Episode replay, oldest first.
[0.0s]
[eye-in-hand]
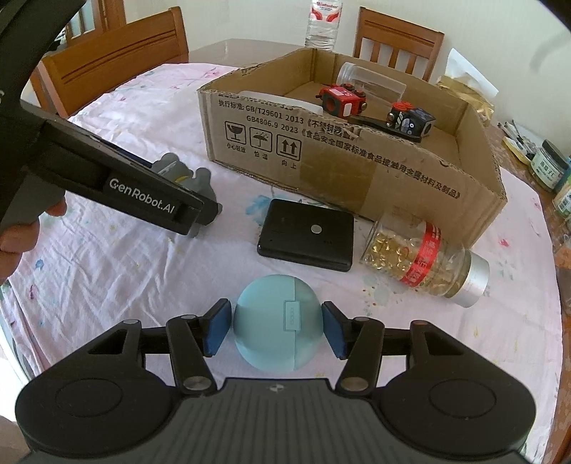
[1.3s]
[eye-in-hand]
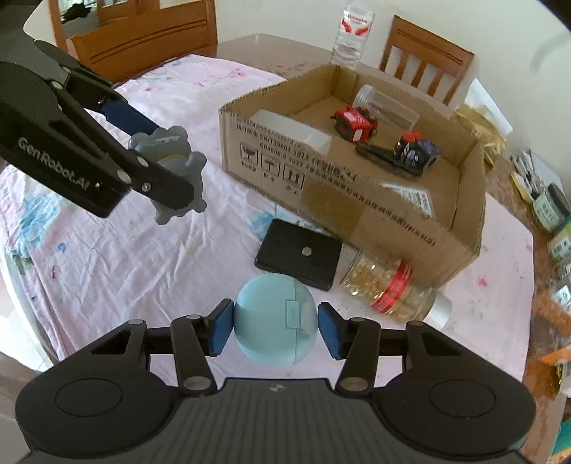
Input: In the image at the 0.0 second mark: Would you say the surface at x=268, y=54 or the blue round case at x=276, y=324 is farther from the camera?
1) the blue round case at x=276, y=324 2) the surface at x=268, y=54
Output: 2)
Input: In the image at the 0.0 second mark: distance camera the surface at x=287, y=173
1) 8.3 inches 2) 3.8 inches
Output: 1)
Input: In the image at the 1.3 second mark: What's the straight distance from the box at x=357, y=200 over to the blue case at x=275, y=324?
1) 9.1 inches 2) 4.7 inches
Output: 2)
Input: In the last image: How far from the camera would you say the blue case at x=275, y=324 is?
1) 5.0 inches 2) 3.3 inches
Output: 1)
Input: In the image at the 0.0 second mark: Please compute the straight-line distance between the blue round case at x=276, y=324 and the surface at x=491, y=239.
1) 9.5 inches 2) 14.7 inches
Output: 1)
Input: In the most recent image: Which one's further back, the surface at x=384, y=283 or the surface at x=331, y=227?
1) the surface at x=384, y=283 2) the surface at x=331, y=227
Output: 2)
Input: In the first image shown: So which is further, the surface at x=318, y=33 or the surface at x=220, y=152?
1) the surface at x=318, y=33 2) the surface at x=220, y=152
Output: 1)
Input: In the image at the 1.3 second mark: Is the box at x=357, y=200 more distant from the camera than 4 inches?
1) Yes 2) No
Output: 1)
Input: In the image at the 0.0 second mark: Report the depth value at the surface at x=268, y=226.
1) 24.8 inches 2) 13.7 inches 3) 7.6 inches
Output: 3)
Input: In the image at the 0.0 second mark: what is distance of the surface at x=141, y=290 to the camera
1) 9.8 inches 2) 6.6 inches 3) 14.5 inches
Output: 2)
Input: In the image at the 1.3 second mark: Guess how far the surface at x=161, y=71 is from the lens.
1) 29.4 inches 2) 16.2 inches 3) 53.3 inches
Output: 2)
